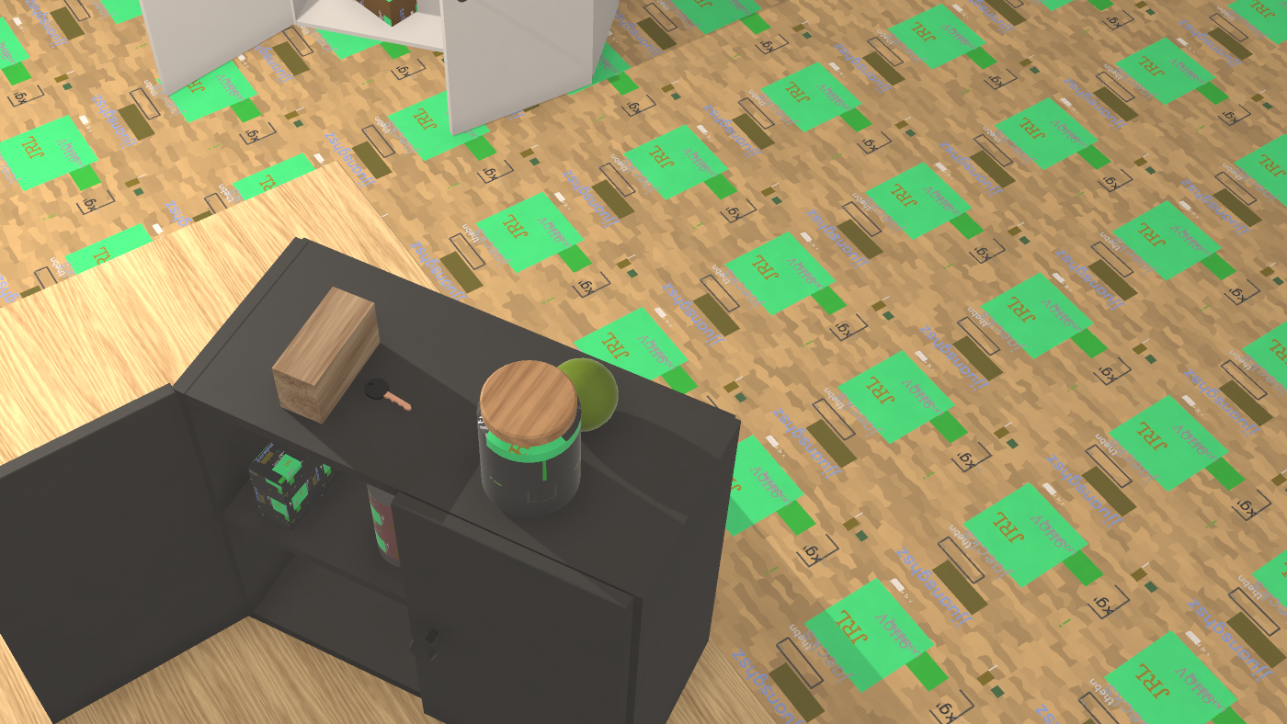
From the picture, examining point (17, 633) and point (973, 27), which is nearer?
point (17, 633)

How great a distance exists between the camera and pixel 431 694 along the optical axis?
1.766 meters

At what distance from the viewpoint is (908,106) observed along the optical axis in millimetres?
3343

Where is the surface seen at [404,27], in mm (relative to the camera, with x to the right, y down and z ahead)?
(-489, -687, 3412)

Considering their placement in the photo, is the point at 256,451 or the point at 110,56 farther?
the point at 110,56

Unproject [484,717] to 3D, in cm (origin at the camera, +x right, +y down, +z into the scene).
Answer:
(-16.6, 37.3, 174.6)

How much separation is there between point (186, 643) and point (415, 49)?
1816 mm

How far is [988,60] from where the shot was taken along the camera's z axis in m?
3.433

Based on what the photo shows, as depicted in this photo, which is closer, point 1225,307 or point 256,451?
point 256,451

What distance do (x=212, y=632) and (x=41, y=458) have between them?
436 mm

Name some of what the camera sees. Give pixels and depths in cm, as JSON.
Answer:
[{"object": "key", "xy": [382, 392], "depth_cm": 153.7}]

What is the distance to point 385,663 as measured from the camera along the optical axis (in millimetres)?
1839

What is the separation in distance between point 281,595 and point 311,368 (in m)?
0.493

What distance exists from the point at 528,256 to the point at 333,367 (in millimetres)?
1587

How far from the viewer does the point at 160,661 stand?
1.836m

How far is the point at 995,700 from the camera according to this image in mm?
2567

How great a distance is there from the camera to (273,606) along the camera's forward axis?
187.6cm

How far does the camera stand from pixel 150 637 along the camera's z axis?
1.790 meters
